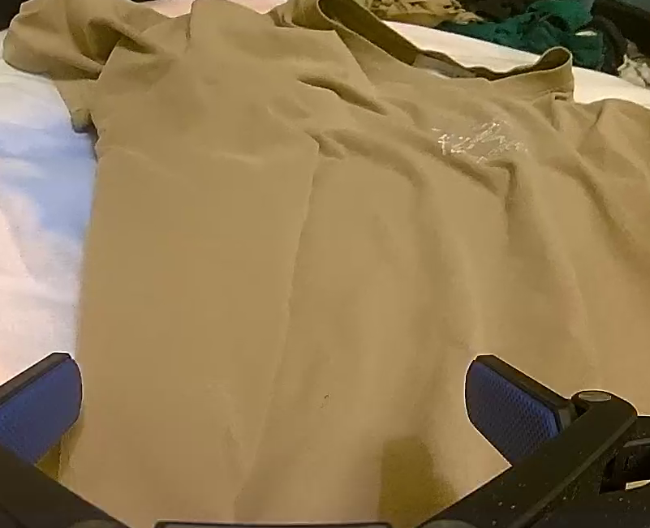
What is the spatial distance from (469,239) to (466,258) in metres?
0.019

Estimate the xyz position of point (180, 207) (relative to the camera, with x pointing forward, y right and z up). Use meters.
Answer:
(0.249, -0.061, 0.024)

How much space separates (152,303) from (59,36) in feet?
0.741

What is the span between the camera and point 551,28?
115.4cm

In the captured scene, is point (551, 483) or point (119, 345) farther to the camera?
point (119, 345)

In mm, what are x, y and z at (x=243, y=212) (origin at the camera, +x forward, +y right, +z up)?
(256, -35, 22)

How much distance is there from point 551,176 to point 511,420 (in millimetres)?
265

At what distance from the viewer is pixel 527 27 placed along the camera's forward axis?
3.822ft

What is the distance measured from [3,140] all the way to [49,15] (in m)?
0.113

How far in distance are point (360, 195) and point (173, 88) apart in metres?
0.121

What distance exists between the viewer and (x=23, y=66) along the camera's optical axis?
0.326 metres

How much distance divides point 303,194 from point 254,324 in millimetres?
84

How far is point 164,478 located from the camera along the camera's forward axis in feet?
0.528

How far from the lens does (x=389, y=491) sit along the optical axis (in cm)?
18.0

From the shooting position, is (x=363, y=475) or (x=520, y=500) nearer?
(x=520, y=500)

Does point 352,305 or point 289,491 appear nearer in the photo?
point 289,491

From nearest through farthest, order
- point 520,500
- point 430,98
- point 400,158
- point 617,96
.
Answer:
point 520,500, point 400,158, point 430,98, point 617,96

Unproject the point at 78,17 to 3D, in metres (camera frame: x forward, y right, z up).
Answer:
(0.328, -0.153, 0.153)

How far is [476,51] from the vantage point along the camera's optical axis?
550 mm

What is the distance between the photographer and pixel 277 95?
0.339 metres

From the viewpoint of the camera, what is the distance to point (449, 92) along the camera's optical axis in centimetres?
41.7

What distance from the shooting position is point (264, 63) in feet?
1.202

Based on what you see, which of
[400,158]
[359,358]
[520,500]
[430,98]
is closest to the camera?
[520,500]
